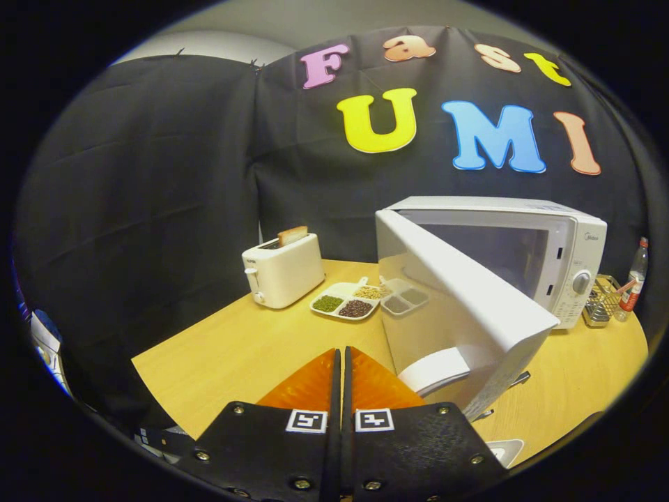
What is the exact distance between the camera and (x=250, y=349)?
386mm

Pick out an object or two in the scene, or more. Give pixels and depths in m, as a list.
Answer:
- wooden table (242, 348): 0.389 m
- divided dish (345, 299): 0.545 m
- white toaster (283, 270): 0.529 m

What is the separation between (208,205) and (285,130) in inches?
18.86

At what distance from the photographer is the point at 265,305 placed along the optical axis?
54.0cm

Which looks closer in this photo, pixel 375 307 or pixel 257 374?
pixel 257 374

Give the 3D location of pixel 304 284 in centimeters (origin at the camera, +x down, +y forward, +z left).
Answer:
(10.2, 60.9, 8.1)

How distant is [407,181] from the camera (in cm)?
72.8

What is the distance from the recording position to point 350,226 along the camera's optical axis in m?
0.86

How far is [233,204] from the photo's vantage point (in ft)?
2.83

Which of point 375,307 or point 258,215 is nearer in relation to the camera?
point 375,307

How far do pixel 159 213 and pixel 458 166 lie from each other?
1.01 m

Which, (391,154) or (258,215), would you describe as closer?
(391,154)

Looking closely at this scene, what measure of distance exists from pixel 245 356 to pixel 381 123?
89.8cm

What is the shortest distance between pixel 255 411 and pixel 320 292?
0.57 m

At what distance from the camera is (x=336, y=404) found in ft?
0.25

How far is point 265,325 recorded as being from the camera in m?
0.47

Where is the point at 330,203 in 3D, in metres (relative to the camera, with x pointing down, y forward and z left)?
(-0.209, 0.867, 0.016)

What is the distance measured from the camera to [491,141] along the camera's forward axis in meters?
0.53
